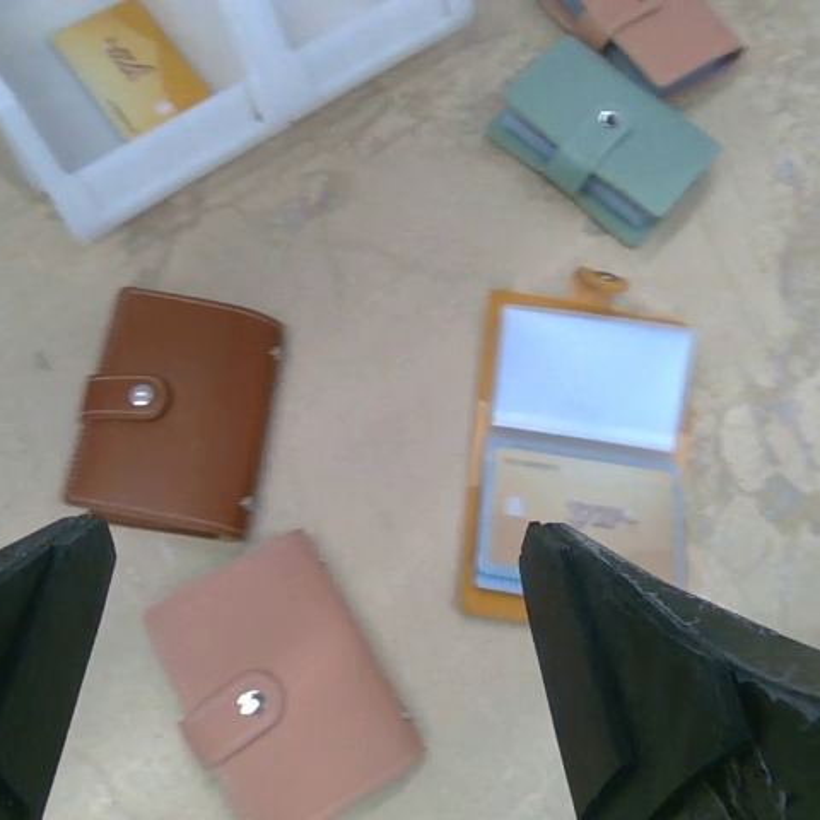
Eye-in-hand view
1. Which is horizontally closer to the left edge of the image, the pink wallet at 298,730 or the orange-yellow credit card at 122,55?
the orange-yellow credit card
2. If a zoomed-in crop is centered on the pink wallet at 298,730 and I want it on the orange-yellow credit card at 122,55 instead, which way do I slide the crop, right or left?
left
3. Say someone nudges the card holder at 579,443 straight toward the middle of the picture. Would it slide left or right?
left
